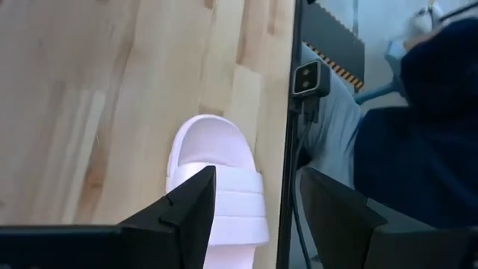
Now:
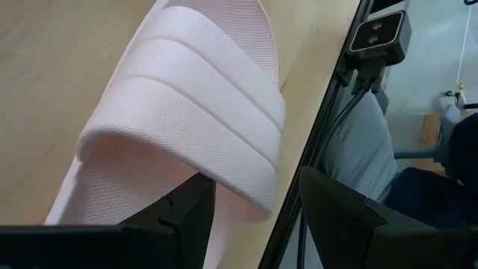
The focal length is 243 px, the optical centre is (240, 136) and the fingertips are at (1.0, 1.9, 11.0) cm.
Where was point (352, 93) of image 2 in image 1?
[303, 122]
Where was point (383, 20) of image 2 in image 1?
[308, 67]
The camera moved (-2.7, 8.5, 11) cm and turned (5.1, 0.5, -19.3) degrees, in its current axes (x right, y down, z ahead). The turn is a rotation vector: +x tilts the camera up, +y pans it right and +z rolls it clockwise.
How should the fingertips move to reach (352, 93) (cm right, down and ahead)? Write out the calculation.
Same point in image 1: (303, 122)
Lens distortion: small
Without the rotation = (303, 122) rotated by (-5.1, -0.5, 19.3) degrees = (298, 165)
Shift in y = 165 - 93 = 72 px
Pixels from centre = 165 - 136 = 29 px
Depth = (focal length * move down - pixels from centre * move ahead) / shift = (243 * 8.5 - 29 * 11) / 72 = (2065.5 - 319) / 72 = 1746.5 / 72 = 24.3 cm
Right of the camera = (x - centre x) * depth / focal length = (352 - 240) * 24.3 / 243 = 11.2 cm
Down from the camera = (y - centre y) * depth / focal length = (93 - 136) * 24.3 / 243 = -4.3 cm
Offset = (right, down, depth) - fingertips = (11.2, -4.3, 24.3) - (1.0, 1.9, 11.0) = (10.2, -6.2, 13.3) cm
Between the fingers? no
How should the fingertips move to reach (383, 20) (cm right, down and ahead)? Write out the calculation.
Same point in image 1: (308, 67)
Lens distortion: small
Without the rotation = (308, 67) rotated by (-5.1, -0.5, 19.3) degrees = (320, 115)
Shift in y = 115 - 20 = 95 px
Pixels from centre = 115 - 136 = -21 px
Depth = (focal length * move down - pixels from centre * move ahead) / shift = (243 * 8.5 - (-21) * 11) / 95 = (2065.5 - (-231)) / 95 = 2296.5 / 95 = 24.2 cm
Right of the camera ~ 14.4 cm
Down from the camera ~ -11.7 cm
Offset = (right, down, depth) - fingertips = (14.4, -11.7, 24.2) - (1.0, 1.9, 11.0) = (13.4, -13.6, 13.2) cm
Between the fingers? no
